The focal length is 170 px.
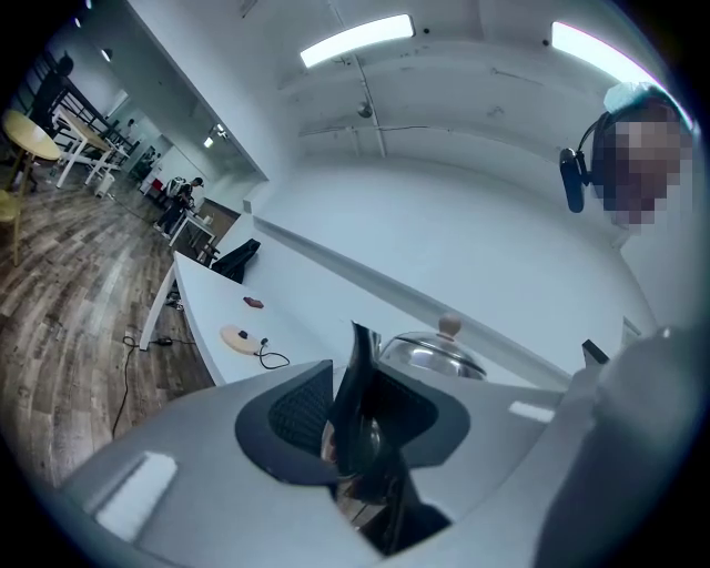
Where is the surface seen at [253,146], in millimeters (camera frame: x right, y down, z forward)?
(-1619, -2173, 2022)

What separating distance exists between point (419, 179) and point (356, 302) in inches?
61.06

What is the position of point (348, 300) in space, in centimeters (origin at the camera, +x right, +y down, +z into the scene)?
(-4.6, 17.2, 151.5)

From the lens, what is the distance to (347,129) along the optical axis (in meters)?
1.820

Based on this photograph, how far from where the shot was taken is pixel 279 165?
253.9 cm

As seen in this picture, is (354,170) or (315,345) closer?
(315,345)

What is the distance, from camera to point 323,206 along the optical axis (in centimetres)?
195.9

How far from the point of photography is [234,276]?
2069 mm

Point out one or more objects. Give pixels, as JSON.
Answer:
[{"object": "kettle lid", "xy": [445, 343]}]

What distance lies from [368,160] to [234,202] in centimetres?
336.7

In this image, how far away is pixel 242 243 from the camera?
7.917ft

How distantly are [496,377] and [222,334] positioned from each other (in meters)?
1.606

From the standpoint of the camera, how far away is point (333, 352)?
129.8cm

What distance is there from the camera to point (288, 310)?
5.528 feet

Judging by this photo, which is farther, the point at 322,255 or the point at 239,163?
the point at 239,163

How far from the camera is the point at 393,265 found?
1.345 metres

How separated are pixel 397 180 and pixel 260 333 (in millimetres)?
2020

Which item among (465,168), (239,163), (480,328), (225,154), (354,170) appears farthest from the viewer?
(239,163)
